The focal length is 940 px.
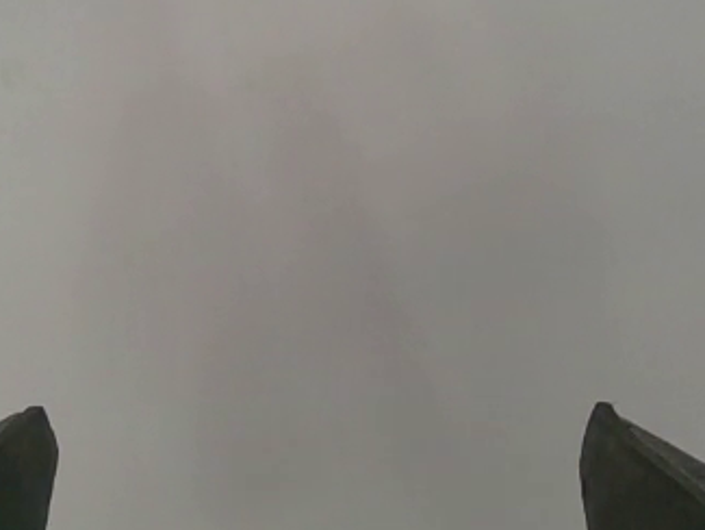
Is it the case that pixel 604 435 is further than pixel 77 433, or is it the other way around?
pixel 77 433

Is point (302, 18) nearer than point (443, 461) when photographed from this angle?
No

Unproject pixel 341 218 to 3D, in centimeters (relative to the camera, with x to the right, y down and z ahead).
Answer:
(-0.4, -1.4, 29.4)

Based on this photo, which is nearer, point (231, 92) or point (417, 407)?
point (417, 407)

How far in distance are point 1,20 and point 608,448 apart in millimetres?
299

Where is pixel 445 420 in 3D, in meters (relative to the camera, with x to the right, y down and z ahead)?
(0.025, 0.043, 0.257)

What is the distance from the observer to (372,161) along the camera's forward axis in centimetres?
30.3

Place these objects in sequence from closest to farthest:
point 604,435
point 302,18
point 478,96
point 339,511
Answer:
point 604,435, point 339,511, point 478,96, point 302,18

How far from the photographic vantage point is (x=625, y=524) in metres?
0.13

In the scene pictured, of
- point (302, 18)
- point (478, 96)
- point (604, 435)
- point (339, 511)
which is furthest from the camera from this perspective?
point (302, 18)

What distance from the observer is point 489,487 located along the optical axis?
247 mm

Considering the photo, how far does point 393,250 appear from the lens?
0.29 m

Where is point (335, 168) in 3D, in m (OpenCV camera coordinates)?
(-0.006, -0.030, 0.303)

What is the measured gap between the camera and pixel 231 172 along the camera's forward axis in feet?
1.01

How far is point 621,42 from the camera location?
318 millimetres

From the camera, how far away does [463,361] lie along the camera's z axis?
0.871 ft

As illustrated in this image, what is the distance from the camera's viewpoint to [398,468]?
0.25 meters

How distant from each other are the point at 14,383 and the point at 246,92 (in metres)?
0.12

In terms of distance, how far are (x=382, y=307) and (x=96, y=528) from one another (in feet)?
0.34

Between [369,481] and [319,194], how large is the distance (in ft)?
0.31

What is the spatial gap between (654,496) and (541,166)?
7.46 inches

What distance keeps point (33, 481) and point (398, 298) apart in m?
0.15

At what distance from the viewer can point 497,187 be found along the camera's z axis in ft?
0.96
